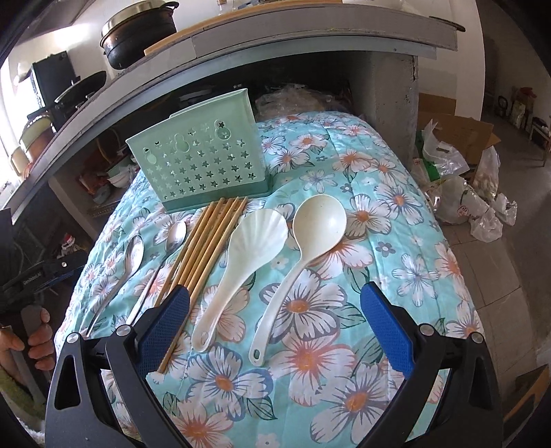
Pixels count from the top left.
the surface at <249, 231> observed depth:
0.249 m
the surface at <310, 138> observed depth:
0.367 m
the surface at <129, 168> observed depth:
0.706 m
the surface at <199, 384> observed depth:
0.142 m
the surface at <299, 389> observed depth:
0.129 m
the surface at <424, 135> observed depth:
0.551 m
